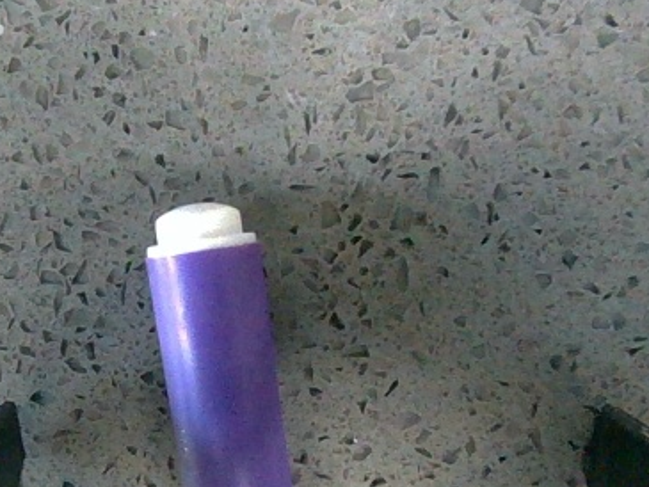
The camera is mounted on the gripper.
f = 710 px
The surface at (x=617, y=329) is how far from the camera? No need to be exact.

About 11 cm

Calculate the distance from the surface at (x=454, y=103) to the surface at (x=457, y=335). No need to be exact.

About 3 cm

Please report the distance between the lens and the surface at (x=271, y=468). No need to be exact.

About 9 cm

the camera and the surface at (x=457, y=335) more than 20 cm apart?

Nope

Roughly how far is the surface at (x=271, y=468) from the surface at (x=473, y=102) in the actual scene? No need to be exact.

About 6 cm

